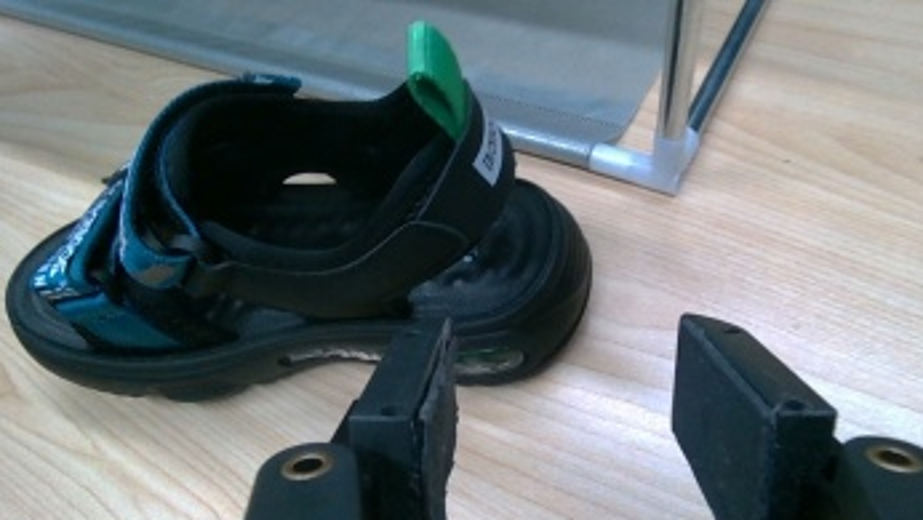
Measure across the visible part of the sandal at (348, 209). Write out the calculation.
Actual size ≈ 14.4 cm
Edge pixels: (71, 224), (553, 198)
Size in pixels = √((553 − 71)² + (224 − 198)²) = 483 px
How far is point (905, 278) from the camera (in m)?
0.192
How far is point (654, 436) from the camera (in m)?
0.176
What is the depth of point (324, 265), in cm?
14.5
